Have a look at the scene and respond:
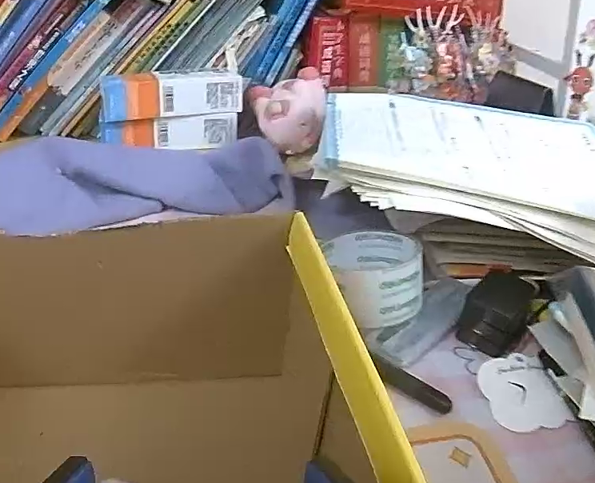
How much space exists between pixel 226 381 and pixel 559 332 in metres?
0.251

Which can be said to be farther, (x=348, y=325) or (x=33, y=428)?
(x=33, y=428)

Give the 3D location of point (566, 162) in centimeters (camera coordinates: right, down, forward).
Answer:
(24.4, -7.7, 50.0)

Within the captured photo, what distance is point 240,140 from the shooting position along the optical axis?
658 mm

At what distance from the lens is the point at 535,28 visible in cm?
68.5

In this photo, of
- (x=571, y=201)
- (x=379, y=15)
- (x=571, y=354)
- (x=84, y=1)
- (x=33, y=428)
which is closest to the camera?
(x=33, y=428)

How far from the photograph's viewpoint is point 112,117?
0.582m

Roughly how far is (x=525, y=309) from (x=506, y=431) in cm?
11.1

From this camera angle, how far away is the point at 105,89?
1.852 ft

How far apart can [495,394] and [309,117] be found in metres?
0.336

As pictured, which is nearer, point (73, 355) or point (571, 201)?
point (73, 355)

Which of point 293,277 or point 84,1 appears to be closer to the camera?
point 293,277

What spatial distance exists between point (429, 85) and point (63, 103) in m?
0.407

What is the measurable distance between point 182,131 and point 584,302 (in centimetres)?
42.2

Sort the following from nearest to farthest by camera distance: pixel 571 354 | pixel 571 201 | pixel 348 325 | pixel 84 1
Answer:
pixel 348 325 → pixel 571 354 → pixel 571 201 → pixel 84 1

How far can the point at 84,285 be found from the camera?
1.041ft

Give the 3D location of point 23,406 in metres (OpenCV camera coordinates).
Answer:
(-0.167, 0.099, 0.328)

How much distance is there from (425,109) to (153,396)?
0.372m

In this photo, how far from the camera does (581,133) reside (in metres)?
0.568

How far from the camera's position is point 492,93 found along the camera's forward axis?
2.137ft

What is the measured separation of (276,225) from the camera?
12.88 inches

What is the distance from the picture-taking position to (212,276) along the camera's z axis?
0.332 metres

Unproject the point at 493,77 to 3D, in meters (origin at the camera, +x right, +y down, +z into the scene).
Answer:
(0.232, -0.194, 0.659)
